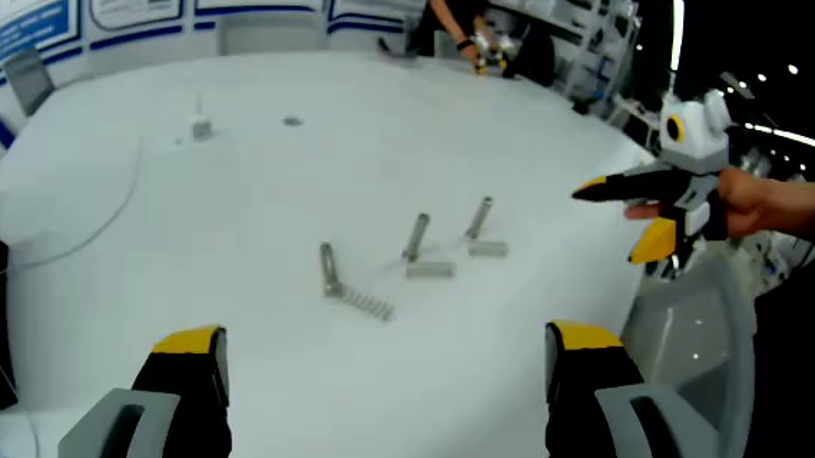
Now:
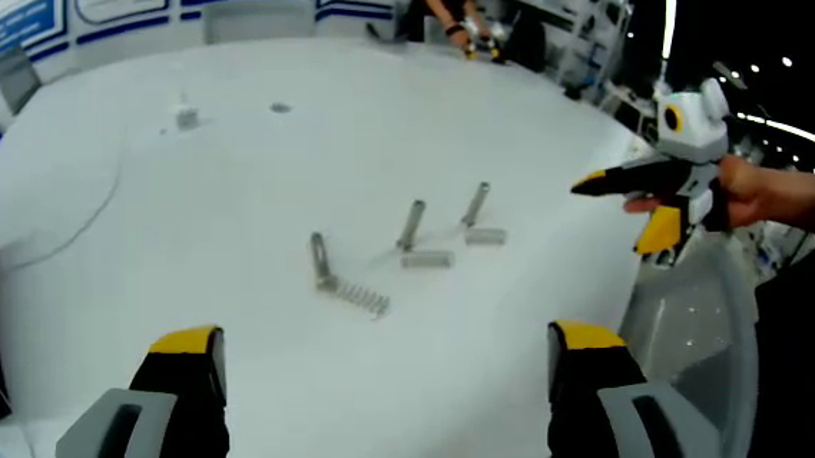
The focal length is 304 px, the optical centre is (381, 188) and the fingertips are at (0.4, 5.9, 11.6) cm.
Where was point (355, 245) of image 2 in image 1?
[363, 254]
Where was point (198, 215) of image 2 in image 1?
[211, 223]
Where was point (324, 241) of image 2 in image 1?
[333, 250]
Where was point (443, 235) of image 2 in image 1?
[447, 246]
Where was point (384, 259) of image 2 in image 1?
[390, 269]
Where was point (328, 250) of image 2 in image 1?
[336, 259]
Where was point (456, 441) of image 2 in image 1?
[456, 443]
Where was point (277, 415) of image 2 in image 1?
[281, 415]
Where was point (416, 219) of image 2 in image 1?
[420, 231]
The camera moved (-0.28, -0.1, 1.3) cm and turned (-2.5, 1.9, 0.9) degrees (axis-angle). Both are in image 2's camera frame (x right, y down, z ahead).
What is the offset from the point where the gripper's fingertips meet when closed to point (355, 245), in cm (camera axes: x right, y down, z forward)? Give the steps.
In image 1: (363, 254)
Lens distortion: small
Corrected for the turn = (363, 254) rotated by (2.5, -1.9, -0.9) degrees = (354, 241)
Parallax in y = 241 - 245 = -4 px, too small to triangulate
Depth by eye ≈ 29.9 cm
Right of the camera = (x - centre x) * depth / focal length = (355 - 381) * 29.9 / 304 = -2.6 cm
Down from the camera = (y - centre y) * depth / focal length = (245 - 188) * 29.9 / 304 = 5.6 cm
From the fingertips = (right, down, depth) - fingertips = (-2.6, 5.6, 29.9) - (0.4, 5.9, 11.6) = (-3.0, -0.3, 18.3) cm
Between the fingers? no
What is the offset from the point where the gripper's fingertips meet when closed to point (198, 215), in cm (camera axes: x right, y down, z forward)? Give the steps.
In image 1: (211, 223)
Lens distortion: too large to triangulate
Depth by eye ≈ 27.9 cm
Right of the camera ≈ -19.4 cm
Down from the camera ≈ 2.9 cm
From the fingertips = (right, down, depth) - fingertips = (-19.4, 2.9, 27.9) - (0.4, 5.9, 11.6) = (-19.8, -3.0, 16.3) cm
Between the fingers? no
